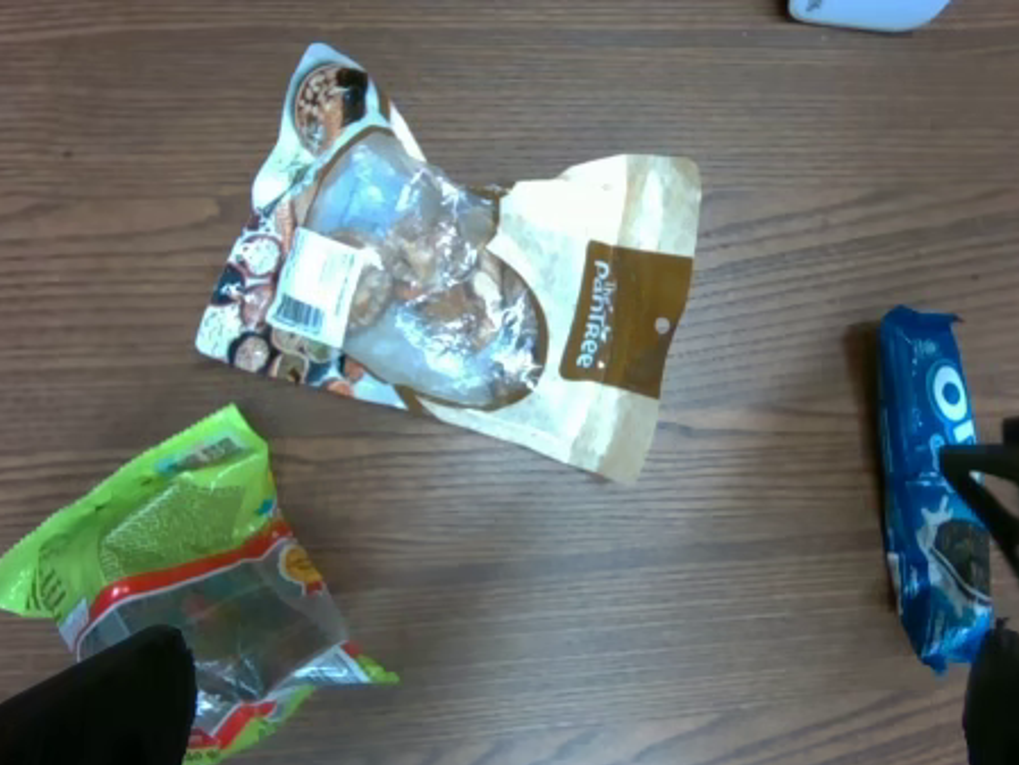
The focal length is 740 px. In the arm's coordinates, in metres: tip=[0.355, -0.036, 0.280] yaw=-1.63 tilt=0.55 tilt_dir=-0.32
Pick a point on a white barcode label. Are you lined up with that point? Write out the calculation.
White barcode label: at (312, 293)
Spot straight below the gripper: (480, 515)
Error right in the image ≈ -0.081 m
Error up in the image ≈ 0.103 m
Image right, in the arm's axes = (cos(yaw), sin(yaw)) = (cos(-1.63), sin(-1.63)) = (-0.059, -0.998)
Image up, in the arm's axes = (-sin(yaw), cos(yaw)) = (0.998, -0.059)
Move = error right * image right + error up * image up = -0.081 * (-0.059, -0.998) + 0.103 * (0.998, -0.059) = (0.108, 0.075) m
New position = tip + move = (0.355, -0.036) + (0.108, 0.075) = (0.463, 0.039) m
Length of the move = sqrt(0.108^2 + 0.075^2) = 0.131 m
Lined up (within 0.02 m)? 0.131 >= 0.02, so no
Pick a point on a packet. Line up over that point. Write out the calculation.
Packet: at (938, 541)
Spot straight below the gripper: (480, 515)
Error right in the image ≈ 0.233 m
Error up in the image ≈ -0.010 m
Image right, in the arm's axes = (cos(yaw), sin(yaw)) = (cos(-1.63), sin(-1.63)) = (-0.059, -0.998)
Image up, in the arm's axes = (-sin(yaw), cos(yaw)) = (0.998, -0.059)
Move = error right * image right + error up * image up = 0.233 * (-0.059, -0.998) + (-0.010) * (0.998, -0.059) = (-0.024, -0.232) m
New position = tip + move = (0.355, -0.036) + (-0.024, -0.232) = (0.331, -0.268) m
Length of the move = sqrt((-0.024)^2 + (-0.232)^2) = 0.233 m
Lined up to begin with (within 0.02 m)? 0.233 >= 0.02, so no
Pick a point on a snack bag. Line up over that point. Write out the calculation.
Snack bag: at (464, 305)
Spot straight below the gripper: (480, 515)
Error right in the image ≈ -0.011 m
Error up in the image ≈ 0.103 m
Image right, in the arm's axes = (cos(yaw), sin(yaw)) = (cos(-1.63), sin(-1.63)) = (-0.059, -0.998)
Image up, in the arm's axes = (-sin(yaw), cos(yaw)) = (0.998, -0.059)
Move = error right * image right + error up * image up = -0.011 * (-0.059, -0.998) + 0.103 * (0.998, -0.059) = (0.103, 0.005) m
New position = tip + move = (0.355, -0.036) + (0.103, 0.005) = (0.458, -0.031) m
Length of the move = sqrt(0.103^2 + 0.005^2) = 0.103 m
Lined up to begin with (within 0.02 m)? 0.103 >= 0.02, so no
